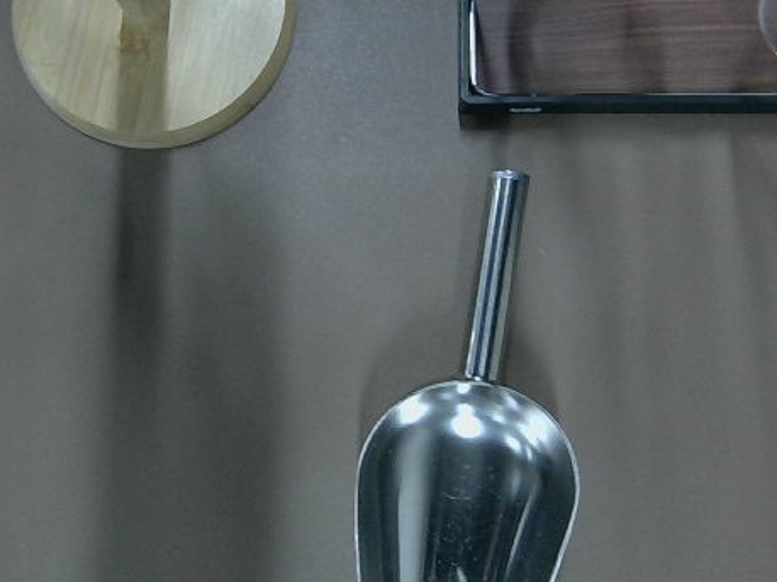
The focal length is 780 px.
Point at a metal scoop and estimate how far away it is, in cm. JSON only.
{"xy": [465, 501], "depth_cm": 35.3}
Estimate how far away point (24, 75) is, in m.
0.42
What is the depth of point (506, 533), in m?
0.35
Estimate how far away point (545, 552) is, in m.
0.35
